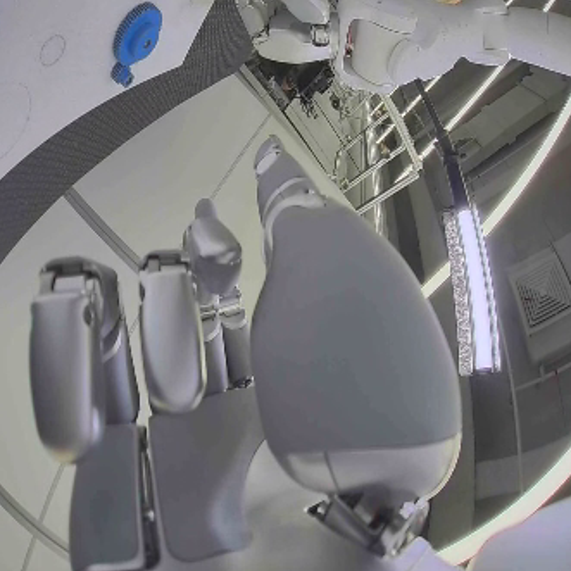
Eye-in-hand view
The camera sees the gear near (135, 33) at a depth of 5.6 in.
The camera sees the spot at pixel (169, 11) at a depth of 6.7 in.
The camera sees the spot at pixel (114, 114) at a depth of 9.4 in.
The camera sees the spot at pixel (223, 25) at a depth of 12.4 in.
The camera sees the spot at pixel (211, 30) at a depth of 11.6 in.
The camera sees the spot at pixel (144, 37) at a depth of 5.9 in.
